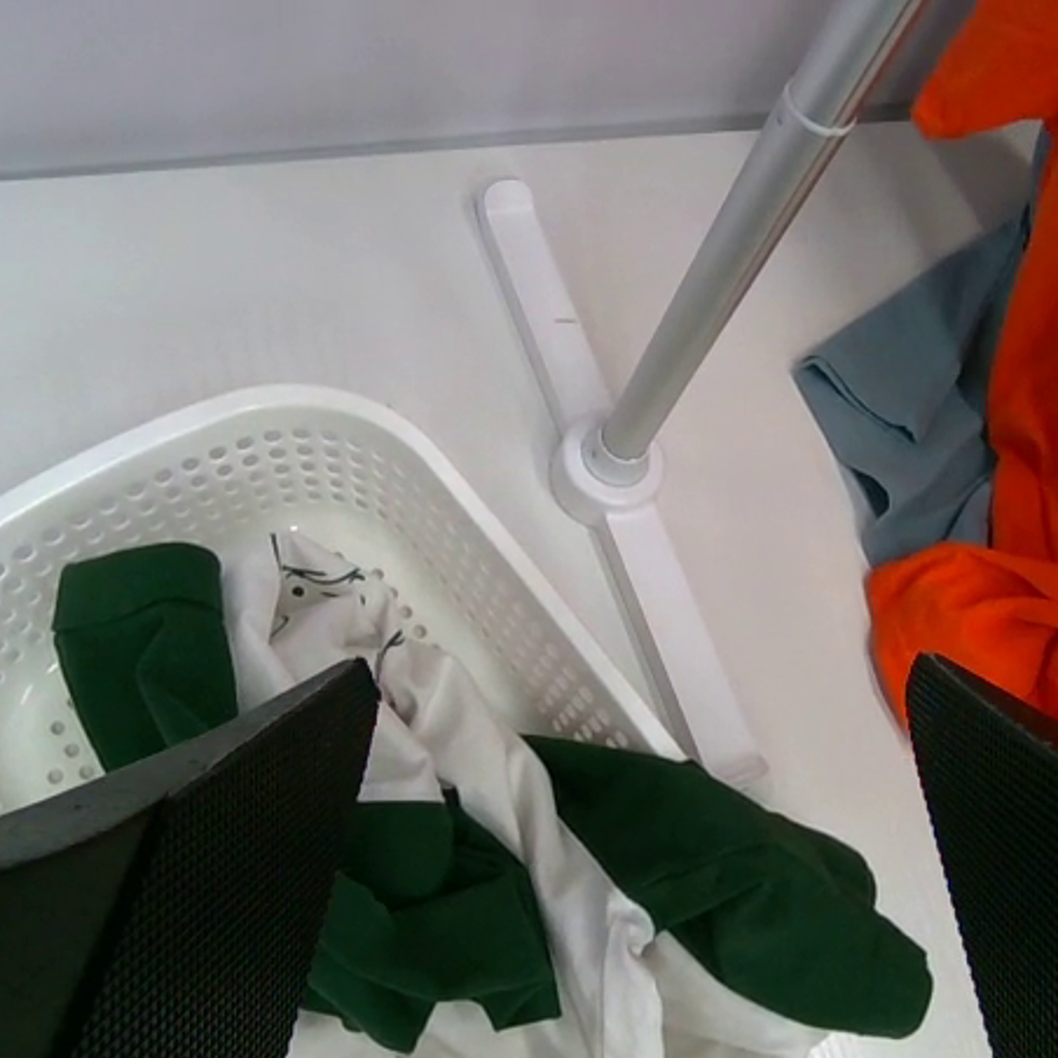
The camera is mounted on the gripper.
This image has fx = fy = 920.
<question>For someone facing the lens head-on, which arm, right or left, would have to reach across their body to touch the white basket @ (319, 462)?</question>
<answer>Left</answer>
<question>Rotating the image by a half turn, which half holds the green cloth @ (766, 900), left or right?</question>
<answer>Left</answer>
